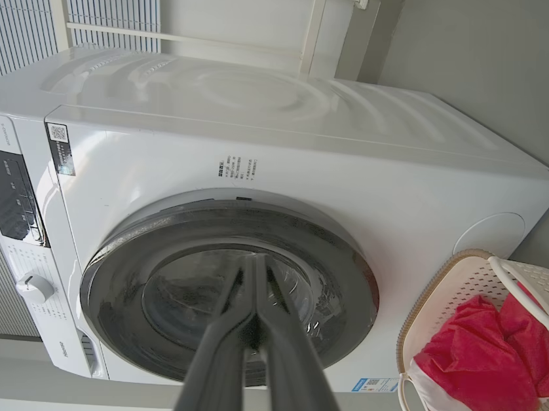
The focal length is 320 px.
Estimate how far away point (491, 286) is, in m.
0.509
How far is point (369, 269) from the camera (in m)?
0.471
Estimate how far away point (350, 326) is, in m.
0.554
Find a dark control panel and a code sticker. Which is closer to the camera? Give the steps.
Dark control panel: at (7, 199), depth ≈ 45.9 cm
Code sticker: at (59, 149), depth ≈ 40.8 cm
Depths: 40.8 < 45.9
Closer to the camera: code sticker
